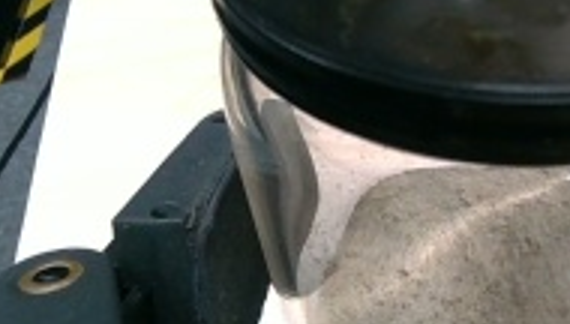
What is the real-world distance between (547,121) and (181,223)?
0.04 meters

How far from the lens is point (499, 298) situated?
57mm

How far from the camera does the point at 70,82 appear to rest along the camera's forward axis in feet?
0.71

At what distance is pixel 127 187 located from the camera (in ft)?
0.59

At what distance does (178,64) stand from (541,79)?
0.18m

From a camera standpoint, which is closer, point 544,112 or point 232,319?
point 544,112

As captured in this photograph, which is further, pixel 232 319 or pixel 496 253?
pixel 232 319

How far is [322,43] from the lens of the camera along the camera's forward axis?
0.155 ft

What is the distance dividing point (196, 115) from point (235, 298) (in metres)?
0.11

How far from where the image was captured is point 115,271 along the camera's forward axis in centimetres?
7.5

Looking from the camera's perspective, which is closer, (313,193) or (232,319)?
(313,193)

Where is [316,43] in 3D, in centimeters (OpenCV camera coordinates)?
(0.2, -0.9, 4.8)

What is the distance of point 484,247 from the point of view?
5.4 cm

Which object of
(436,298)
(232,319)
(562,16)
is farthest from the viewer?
(232,319)

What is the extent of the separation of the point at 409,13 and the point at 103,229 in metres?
0.14

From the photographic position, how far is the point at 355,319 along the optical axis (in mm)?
67

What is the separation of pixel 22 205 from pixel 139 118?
96.8cm

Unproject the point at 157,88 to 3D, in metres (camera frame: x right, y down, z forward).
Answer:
(-0.037, -0.022, 0.204)

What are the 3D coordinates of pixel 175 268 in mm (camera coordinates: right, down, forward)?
(-11, 11, 75)

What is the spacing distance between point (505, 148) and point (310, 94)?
0.62 inches

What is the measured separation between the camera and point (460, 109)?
0.04 m

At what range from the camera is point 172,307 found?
0.252 feet

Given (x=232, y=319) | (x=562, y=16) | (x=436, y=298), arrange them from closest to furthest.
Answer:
(x=562, y=16) → (x=436, y=298) → (x=232, y=319)
